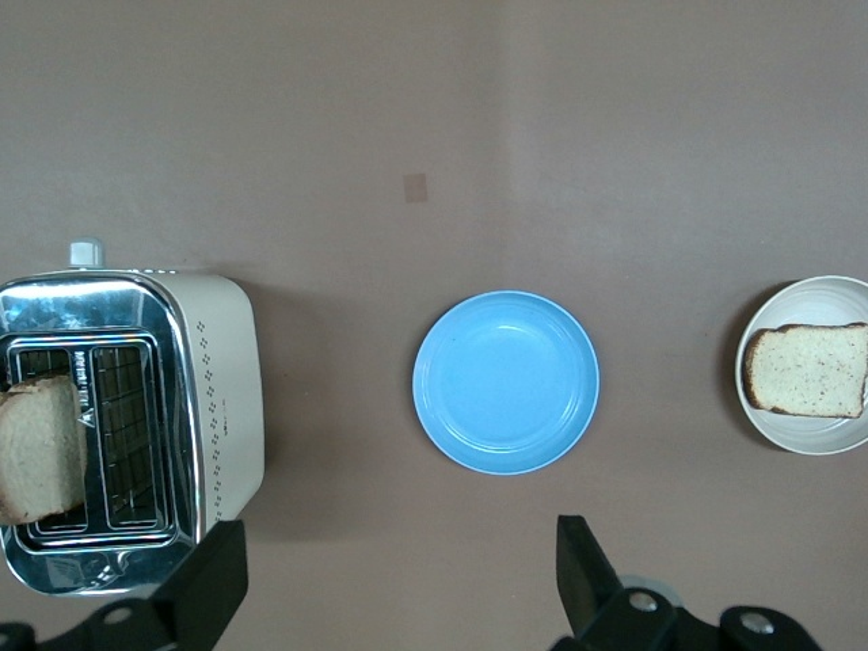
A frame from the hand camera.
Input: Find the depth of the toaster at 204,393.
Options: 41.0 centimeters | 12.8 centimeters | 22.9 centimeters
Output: 41.0 centimeters
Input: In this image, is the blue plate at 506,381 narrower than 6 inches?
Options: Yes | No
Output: No
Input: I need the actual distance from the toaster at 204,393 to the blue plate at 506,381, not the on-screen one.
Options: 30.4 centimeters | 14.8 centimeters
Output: 30.4 centimeters
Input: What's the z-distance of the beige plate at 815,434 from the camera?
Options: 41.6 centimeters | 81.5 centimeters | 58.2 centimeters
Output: 58.2 centimeters
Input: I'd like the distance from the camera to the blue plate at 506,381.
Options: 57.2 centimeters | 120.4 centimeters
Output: 57.2 centimeters
